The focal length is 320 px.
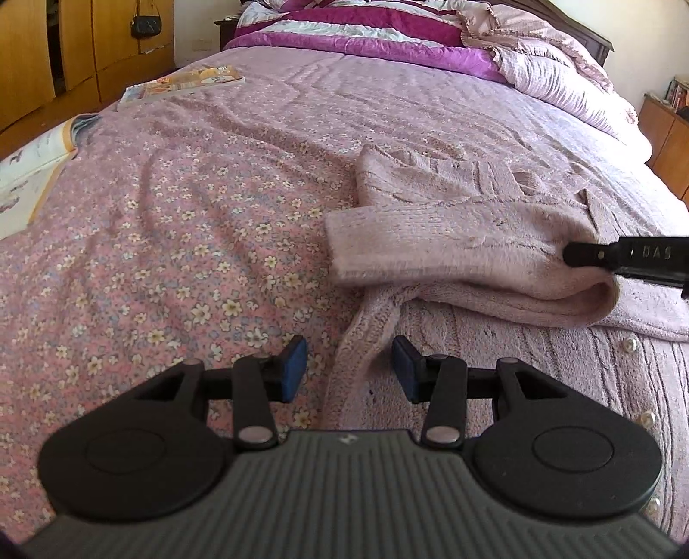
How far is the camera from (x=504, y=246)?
19.0 centimetres

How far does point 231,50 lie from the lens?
883 millimetres

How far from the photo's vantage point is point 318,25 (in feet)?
3.810

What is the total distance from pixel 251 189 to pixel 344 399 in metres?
0.193

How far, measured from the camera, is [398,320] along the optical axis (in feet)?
0.551

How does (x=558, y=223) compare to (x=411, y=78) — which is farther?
(x=411, y=78)

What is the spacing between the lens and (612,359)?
171mm

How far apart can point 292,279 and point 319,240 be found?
0.139 ft

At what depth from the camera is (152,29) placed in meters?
1.355

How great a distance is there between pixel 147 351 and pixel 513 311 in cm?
21.5

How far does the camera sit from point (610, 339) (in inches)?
7.17

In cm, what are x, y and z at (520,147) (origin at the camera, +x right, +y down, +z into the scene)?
(27.1, -18.9, 43.2)

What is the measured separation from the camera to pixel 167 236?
206 millimetres

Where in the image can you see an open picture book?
[34,172]

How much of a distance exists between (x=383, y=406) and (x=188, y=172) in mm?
266

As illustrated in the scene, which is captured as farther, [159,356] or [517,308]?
[517,308]

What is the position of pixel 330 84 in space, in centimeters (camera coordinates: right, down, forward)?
(-4.0, -37.5, 58.2)

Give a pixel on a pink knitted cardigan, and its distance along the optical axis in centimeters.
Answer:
(508,343), 17.3 centimeters

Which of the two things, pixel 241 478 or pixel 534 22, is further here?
pixel 534 22
